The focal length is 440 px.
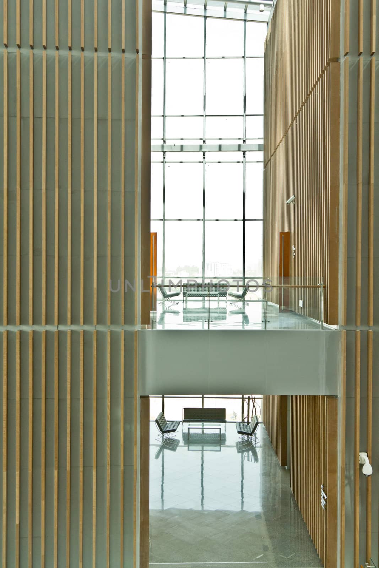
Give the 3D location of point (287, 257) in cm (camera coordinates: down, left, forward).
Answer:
(-70, -264, 1201)

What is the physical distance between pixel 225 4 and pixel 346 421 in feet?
49.2

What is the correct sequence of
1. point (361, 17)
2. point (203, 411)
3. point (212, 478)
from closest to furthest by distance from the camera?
point (361, 17)
point (212, 478)
point (203, 411)

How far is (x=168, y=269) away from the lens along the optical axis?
1675 centimetres

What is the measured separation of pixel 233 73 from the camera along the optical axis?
16.7 meters

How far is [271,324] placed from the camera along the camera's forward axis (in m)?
7.85

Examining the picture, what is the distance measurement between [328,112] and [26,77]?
5.31m

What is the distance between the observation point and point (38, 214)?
25.2 feet

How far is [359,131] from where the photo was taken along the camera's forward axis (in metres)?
7.57

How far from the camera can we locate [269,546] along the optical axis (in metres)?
8.54

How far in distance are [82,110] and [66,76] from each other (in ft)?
2.24

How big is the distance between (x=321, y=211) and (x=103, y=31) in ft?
16.5

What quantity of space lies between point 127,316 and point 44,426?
233 cm

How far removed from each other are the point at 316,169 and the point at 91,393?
238 inches

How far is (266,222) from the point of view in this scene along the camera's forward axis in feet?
52.8

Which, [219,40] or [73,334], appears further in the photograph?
[219,40]

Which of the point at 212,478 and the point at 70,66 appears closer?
the point at 70,66

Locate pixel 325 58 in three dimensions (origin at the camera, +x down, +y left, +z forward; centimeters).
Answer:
(-409, -246, 808)

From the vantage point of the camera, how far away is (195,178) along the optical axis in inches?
662

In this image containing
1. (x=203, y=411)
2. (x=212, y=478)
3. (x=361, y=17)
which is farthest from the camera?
(x=203, y=411)

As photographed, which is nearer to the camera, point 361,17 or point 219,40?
point 361,17

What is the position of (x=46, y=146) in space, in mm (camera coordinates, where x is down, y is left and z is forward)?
(-2376, 2465, 7676)

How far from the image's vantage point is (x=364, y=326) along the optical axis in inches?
301
